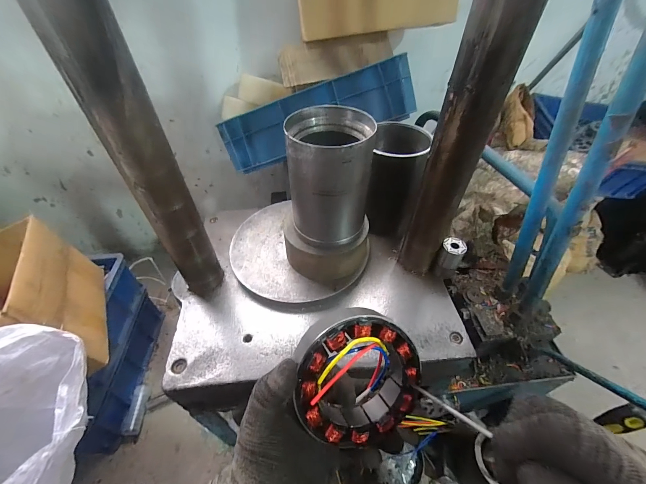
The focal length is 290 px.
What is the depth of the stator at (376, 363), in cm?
25.7
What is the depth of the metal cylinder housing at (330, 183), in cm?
43.2
